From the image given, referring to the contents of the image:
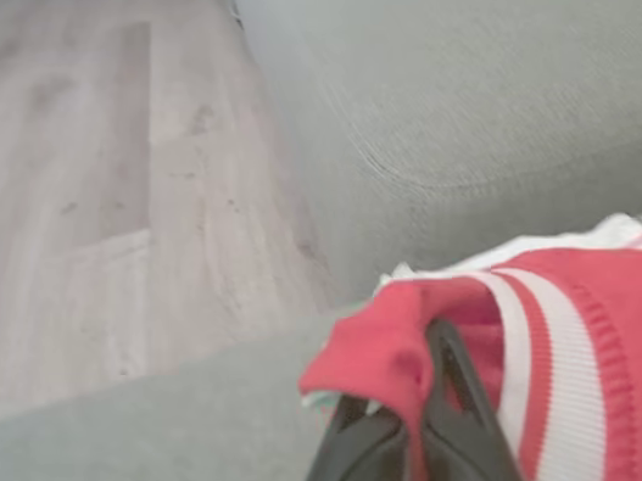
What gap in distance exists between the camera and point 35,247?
1.097 metres

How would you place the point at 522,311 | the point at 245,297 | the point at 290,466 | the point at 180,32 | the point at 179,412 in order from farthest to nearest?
the point at 180,32
the point at 245,297
the point at 179,412
the point at 290,466
the point at 522,311

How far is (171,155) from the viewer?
126.8 centimetres

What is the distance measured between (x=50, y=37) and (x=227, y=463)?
2197mm

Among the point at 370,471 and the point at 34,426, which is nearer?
the point at 370,471

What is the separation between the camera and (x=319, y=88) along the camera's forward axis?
576 millimetres

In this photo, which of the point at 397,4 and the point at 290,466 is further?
the point at 397,4

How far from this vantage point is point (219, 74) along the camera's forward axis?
1564 mm

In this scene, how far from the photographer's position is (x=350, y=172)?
484 millimetres

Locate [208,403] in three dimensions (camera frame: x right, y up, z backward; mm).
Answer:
(-46, -68, -250)

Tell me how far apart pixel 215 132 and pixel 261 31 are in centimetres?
46.2

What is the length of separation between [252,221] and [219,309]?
0.208 metres

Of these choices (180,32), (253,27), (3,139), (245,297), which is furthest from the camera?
(180,32)

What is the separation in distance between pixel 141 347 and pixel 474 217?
58.1 centimetres

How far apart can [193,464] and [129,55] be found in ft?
5.814

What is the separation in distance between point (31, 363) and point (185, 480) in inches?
28.79

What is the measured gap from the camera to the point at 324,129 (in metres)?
0.549

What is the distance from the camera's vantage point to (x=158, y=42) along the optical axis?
1.860 m

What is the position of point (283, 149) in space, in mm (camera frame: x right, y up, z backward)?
(-70, 176, -1202)

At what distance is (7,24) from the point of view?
7.657 feet

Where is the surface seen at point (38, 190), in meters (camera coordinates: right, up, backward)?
(-0.549, 0.095, -1.266)

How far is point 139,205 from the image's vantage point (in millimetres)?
1141

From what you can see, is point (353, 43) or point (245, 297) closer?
point (353, 43)
